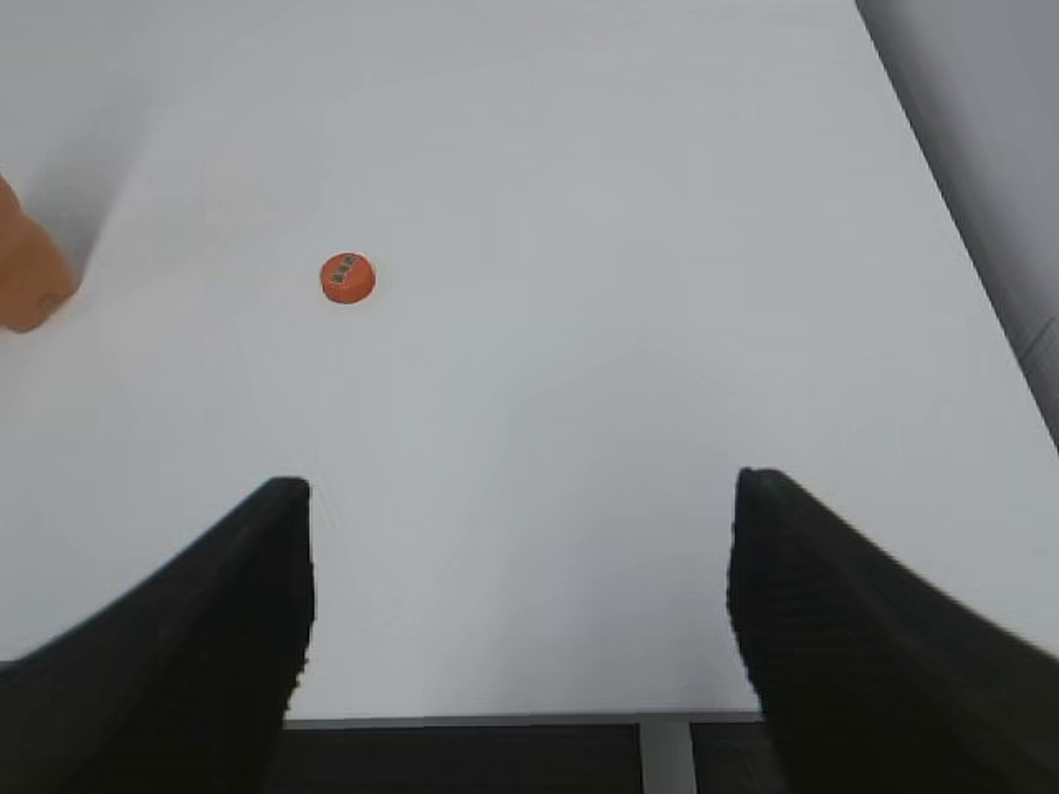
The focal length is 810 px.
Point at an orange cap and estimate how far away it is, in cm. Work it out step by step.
Pixel: (348, 273)
Opposite edges: (321, 277), (374, 277)
Size in the image = 374 − 321 = 53 px
True size ≈ 2.9 cm
Depth = focal length × true size / size in the image = 810 × 2.9 / 53 = 44.3 cm
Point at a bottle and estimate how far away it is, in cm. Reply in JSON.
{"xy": [38, 280], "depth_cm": 44.5}
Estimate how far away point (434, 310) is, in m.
0.46
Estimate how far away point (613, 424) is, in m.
0.41
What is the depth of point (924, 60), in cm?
59.2
